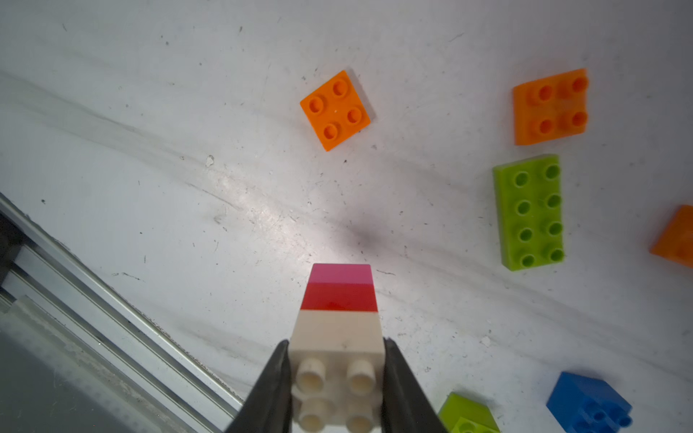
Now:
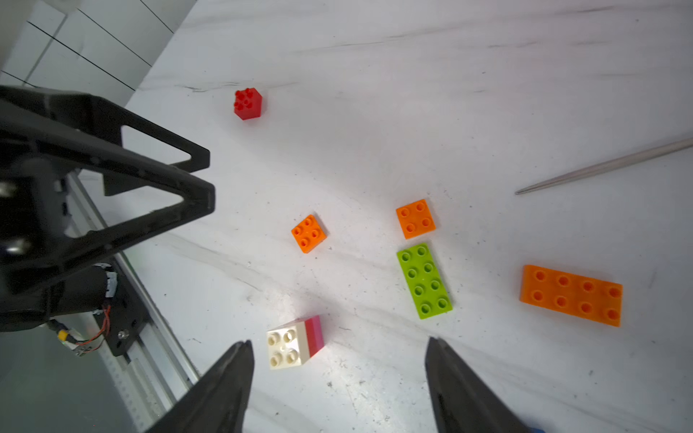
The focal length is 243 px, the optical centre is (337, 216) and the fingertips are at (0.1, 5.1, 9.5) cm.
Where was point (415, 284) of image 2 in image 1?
[524, 224]
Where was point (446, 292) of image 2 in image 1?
[563, 237]
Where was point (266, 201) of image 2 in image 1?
[235, 25]
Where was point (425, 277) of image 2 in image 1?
[544, 215]
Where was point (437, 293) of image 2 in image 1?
[554, 239]
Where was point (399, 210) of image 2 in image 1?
[531, 88]
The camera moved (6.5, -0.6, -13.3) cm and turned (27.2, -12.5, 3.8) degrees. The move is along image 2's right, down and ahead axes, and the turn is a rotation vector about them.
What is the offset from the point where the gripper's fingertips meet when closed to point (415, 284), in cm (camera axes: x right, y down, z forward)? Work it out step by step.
Same point in image 1: (524, 224)
Lens distortion: small
Without the rotation = (524, 224) rotated by (-27.2, 12.5, -3.8) degrees = (674, 350)
Parallax in x = 674 - 415 = 259 px
Pixels from centre = 674 - 337 = 337 px
Depth = (focal length * move right - pixels from centre * move ahead) / parallax = (243 * 6.5 - 337 * (-13.3)) / 259 = (1579.5 - (-4482.1)) / 259 = 6061.6 / 259 = 23.4 cm
Right of the camera: about 7.5 cm
Down from the camera: about 6.1 cm
Offset = (right, down, depth) - fingertips = (7.5, 6.1, 23.4) - (0.1, 5.1, 9.5) = (7.4, 1.0, 13.9) cm
Would the fingertips close on that exact spot? no
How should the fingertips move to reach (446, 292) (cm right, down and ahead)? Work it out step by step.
Same point in image 1: (563, 237)
Lens distortion: small
Without the rotation = (563, 237) rotated by (-27.2, 12.5, -3.8) degrees = (761, 372)
Parallax in x = 761 - 446 = 315 px
Pixels from centre = 761 - 337 = 424 px
Depth = (focal length * move right - pixels from centre * move ahead) / parallax = (243 * 6.5 - 424 * (-13.3)) / 315 = (1579.5 - (-5639.2)) / 315 = 7218.7 / 315 = 22.9 cm
Right of the camera: about 10.3 cm
Down from the camera: about 6.7 cm
Offset = (right, down, depth) - fingertips = (10.3, 6.7, 22.9) - (0.1, 5.1, 9.5) = (10.2, 1.6, 13.4) cm
Would the fingertips close on that exact spot? no
